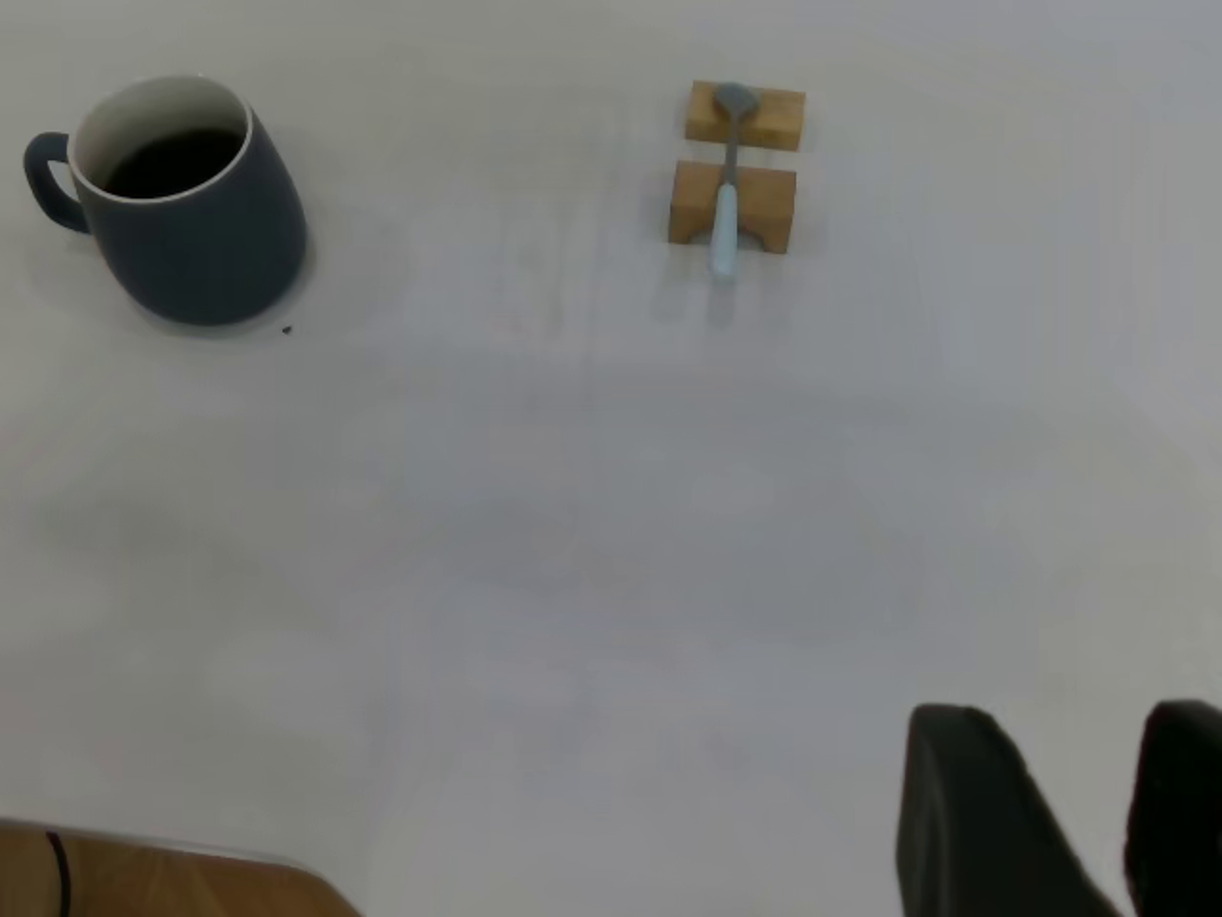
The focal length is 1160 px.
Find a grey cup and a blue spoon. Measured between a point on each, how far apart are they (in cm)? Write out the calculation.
Grey cup: at (184, 201), depth ≈ 48.7 cm
Blue spoon: at (726, 186), depth ≈ 56.3 cm
Difference in the image plane ≈ 23.5 cm
Depth difference = 56.3 - 48.7 = 7.6 cm
Straight-line distance = sqrt(difference in the image plane^2 + depth difference^2) = sqrt(23.5^2 + 7.6^2) = 24.7 cm
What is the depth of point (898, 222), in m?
0.593
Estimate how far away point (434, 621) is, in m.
0.486
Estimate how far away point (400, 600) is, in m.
0.490
